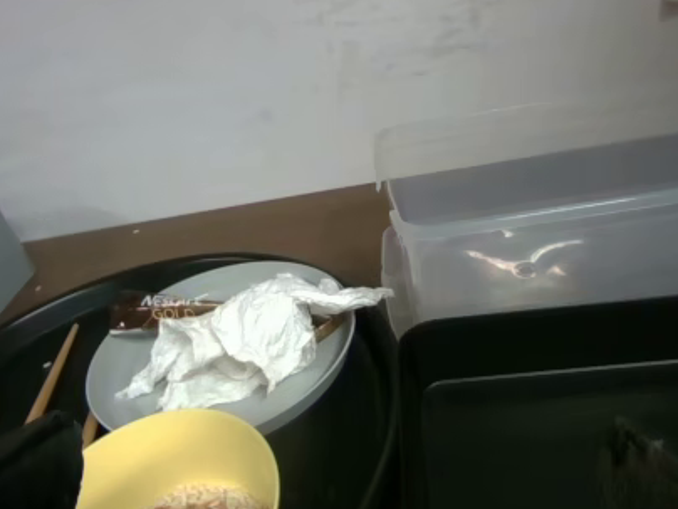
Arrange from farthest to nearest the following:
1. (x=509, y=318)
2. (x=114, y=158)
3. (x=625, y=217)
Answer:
(x=114, y=158) → (x=509, y=318) → (x=625, y=217)

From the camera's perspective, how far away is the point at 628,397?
0.995 feet

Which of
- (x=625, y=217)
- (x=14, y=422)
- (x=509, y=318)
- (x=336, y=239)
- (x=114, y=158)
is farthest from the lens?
(x=114, y=158)

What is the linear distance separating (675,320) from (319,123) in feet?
1.301

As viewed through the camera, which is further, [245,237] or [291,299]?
[245,237]

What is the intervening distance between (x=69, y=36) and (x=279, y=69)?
0.699ft

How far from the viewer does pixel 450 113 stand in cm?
58.8

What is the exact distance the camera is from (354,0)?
1.743 ft

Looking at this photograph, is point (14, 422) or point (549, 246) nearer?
point (549, 246)

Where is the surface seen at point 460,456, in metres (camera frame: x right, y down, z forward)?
(0.064, 0.106, 0.290)

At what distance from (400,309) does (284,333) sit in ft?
0.327

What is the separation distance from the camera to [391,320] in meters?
0.390

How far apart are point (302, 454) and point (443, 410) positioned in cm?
8.4

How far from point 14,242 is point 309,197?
0.312 m

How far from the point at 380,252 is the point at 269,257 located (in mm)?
99

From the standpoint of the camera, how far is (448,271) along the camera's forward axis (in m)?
0.315

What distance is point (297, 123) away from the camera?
0.591m

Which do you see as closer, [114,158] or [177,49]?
[177,49]

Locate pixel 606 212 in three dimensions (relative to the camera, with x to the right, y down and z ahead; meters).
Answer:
(0.139, -0.022, 0.281)

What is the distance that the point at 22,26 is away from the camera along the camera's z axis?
0.535 meters

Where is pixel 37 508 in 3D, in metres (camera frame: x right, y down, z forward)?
(-0.046, 0.039, 0.083)

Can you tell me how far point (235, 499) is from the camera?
0.895 feet

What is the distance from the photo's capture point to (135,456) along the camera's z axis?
279 mm
